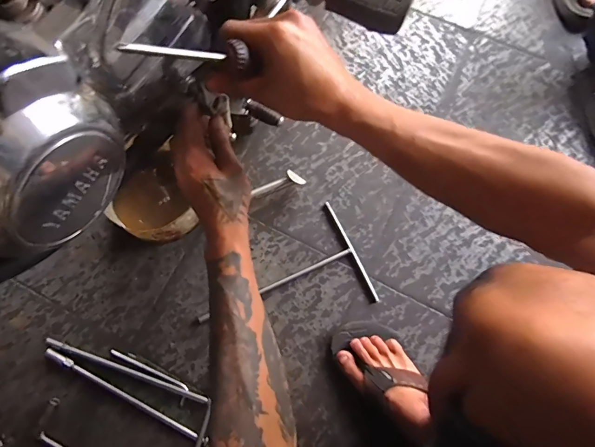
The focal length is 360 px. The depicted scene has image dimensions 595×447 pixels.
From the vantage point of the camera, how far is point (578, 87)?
0.763 metres

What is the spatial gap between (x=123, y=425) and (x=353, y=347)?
38.8 cm

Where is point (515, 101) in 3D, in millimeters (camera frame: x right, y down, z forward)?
(438, -247, 771)

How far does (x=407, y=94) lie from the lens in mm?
756

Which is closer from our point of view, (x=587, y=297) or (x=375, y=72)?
(x=587, y=297)

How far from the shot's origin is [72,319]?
0.576 metres

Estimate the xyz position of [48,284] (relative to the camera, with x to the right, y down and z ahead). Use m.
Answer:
(-0.445, 0.108, 0.595)

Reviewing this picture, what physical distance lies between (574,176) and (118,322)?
0.626 m

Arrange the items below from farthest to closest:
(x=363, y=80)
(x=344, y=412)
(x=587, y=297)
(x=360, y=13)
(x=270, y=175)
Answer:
(x=363, y=80) → (x=270, y=175) → (x=344, y=412) → (x=360, y=13) → (x=587, y=297)

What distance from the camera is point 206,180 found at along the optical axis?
1.097ft

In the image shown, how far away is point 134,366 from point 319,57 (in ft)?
1.758

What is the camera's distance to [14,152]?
190 millimetres

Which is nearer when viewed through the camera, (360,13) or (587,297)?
(587,297)

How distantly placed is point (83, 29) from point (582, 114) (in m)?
0.870

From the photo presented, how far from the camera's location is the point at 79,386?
0.562m

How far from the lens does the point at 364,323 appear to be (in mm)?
606

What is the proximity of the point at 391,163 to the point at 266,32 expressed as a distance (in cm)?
15.3

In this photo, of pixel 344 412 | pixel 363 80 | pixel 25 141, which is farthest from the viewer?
pixel 363 80

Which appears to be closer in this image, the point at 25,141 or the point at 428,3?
the point at 25,141

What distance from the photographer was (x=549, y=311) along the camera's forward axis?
0.216m

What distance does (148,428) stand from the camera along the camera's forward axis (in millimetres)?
549

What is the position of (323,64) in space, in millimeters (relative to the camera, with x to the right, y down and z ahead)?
(20, -127, 289)

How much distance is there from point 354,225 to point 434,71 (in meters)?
0.386
